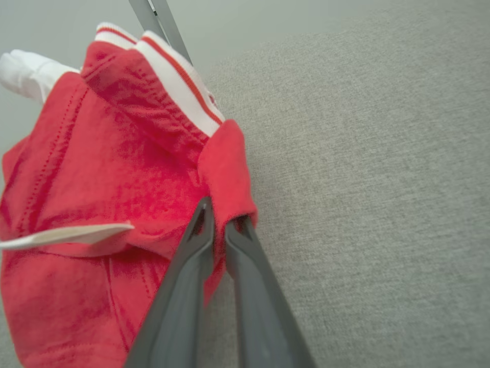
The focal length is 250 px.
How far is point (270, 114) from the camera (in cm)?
20.2
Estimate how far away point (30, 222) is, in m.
0.124
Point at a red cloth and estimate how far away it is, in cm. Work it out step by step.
Pixel: (120, 160)
Edge pixels: (16, 351), (205, 89)
Size in the image = √((205 − 16)² + (351 − 89)²) = 323 px
True size ≈ 15.9 cm
Distance from the camera = focal length × true size / size in the image = 250 × 15.9 / 323 = 12.3 cm
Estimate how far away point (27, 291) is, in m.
0.120
